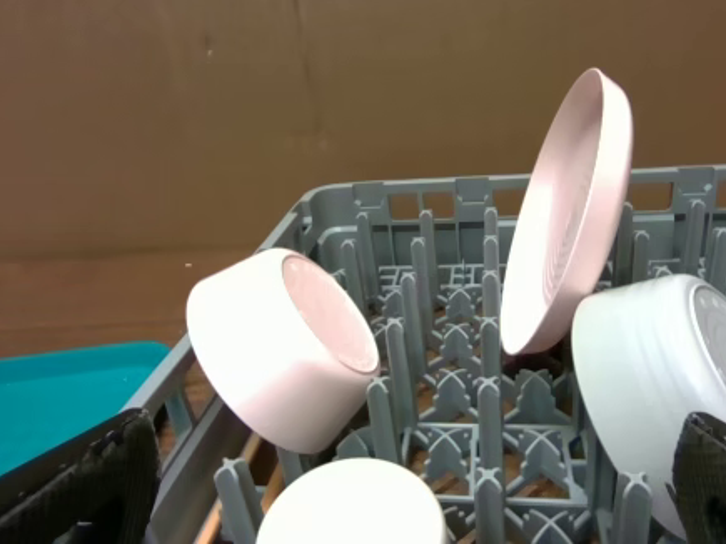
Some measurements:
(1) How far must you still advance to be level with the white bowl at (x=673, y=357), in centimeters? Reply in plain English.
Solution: Moving straight along its axis, the tool tip reaches the level of the white bowl at (x=673, y=357) after 9.7 centimetres.
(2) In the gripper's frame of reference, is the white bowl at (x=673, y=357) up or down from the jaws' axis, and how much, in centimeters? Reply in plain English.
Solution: For the arm to point straight at the white bowl at (x=673, y=357), its up/down shift in the tool frame is 5.4 centimetres down.
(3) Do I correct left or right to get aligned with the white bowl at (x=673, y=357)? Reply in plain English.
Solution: To bring the tool in line with the white bowl at (x=673, y=357), nudge it right.
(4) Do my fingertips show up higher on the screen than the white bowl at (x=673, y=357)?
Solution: No.
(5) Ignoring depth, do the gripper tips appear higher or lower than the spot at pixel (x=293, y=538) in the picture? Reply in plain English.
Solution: In the picture, the gripper tips appear higher than the spot at pixel (x=293, y=538).
